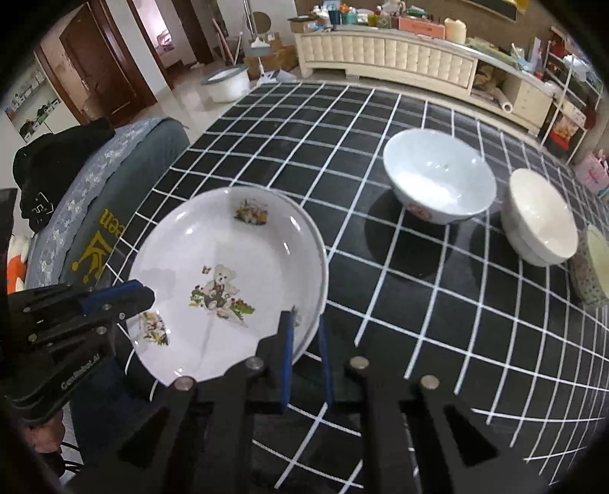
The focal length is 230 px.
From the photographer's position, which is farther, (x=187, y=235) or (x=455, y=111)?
(x=455, y=111)

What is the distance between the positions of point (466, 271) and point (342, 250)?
12.5 cm

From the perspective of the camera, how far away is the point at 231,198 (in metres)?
0.20

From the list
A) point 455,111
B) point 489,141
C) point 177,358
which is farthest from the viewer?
point 455,111

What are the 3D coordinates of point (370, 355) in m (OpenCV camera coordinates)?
(0.052, 0.079, 0.170)

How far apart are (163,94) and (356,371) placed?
3.21 meters

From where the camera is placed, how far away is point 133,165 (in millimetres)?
432

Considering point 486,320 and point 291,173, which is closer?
point 486,320

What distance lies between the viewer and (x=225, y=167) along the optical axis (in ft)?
0.96

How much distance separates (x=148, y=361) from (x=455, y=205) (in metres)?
0.32

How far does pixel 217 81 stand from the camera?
1.10 meters

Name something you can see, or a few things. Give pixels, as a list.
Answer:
- cream bowl (539, 219)
- dark garment (57, 160)
- patterned bowl (594, 266)

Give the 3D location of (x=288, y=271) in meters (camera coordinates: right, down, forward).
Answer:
(-0.013, 0.011, 0.182)

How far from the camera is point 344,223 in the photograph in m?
0.23

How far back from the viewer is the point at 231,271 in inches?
7.66

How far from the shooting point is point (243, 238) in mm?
206

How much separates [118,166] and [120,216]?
134 mm

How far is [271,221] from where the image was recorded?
0.647ft
